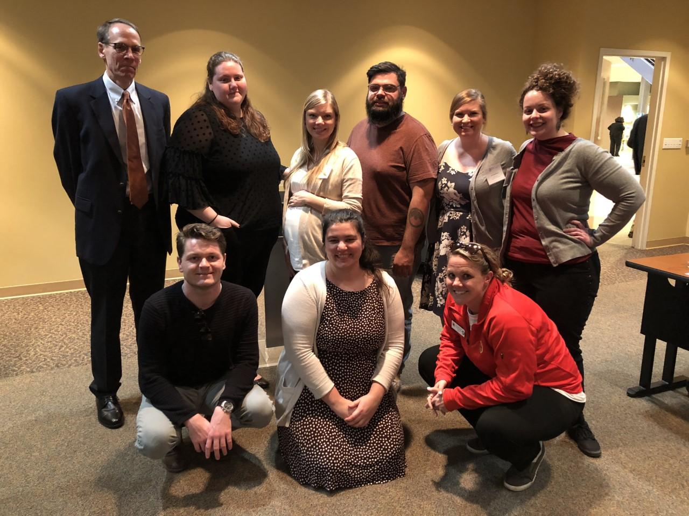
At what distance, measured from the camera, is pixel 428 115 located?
520 centimetres

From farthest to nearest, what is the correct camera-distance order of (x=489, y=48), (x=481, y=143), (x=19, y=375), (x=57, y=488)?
(x=489, y=48), (x=19, y=375), (x=481, y=143), (x=57, y=488)

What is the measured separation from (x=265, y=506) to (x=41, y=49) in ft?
12.0

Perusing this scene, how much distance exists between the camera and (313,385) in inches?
75.4

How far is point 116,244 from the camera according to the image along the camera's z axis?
6.96 feet

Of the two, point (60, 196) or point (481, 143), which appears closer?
point (481, 143)

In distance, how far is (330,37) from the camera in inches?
181

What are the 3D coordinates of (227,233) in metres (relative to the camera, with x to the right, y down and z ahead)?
(-0.48, -0.10, 2.11)

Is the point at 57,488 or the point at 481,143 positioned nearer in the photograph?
the point at 57,488

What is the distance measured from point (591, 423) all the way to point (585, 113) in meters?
3.79

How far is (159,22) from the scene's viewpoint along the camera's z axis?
13.2 feet

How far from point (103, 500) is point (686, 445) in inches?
91.1

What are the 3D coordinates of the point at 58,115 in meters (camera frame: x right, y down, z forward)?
(-1.12, -0.56, 2.04)

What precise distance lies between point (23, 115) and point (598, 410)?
13.9ft

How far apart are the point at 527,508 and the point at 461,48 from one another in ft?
15.0

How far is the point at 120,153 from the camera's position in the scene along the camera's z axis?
2080 millimetres

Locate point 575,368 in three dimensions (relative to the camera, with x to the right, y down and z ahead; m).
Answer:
(0.83, 0.40, 1.86)

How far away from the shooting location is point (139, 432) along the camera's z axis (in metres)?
1.80

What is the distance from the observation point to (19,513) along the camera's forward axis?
176 centimetres

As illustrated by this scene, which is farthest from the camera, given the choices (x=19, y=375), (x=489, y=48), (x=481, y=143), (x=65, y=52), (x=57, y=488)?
(x=489, y=48)

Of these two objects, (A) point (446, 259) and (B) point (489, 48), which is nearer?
(A) point (446, 259)

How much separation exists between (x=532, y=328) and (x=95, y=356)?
1.81m

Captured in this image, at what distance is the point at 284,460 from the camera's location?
2.03m
